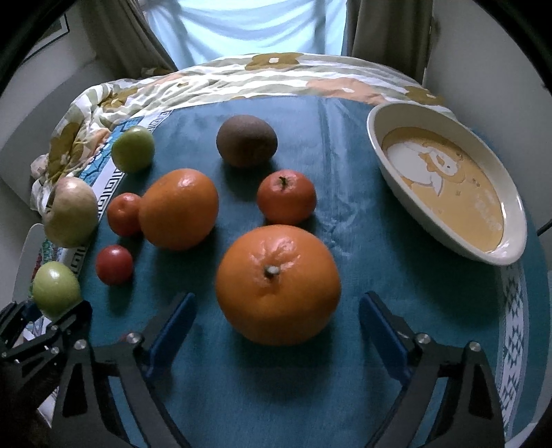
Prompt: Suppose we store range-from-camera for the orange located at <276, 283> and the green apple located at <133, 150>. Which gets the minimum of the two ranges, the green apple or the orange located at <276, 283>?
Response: the orange

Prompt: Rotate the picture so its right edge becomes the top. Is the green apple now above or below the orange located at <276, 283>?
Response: below

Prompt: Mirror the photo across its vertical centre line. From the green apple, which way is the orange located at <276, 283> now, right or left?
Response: left

